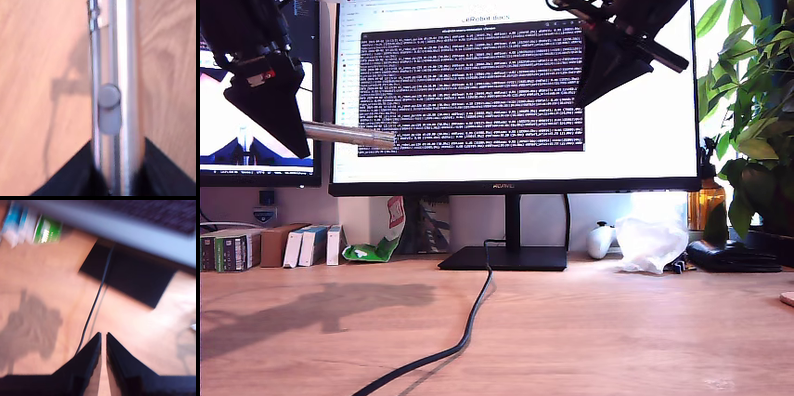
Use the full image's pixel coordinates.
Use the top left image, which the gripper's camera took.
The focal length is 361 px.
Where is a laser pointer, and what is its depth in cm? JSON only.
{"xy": [115, 33], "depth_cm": 10.5}
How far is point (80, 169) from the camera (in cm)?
10.5
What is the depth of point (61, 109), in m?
0.31
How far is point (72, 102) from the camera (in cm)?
30.9
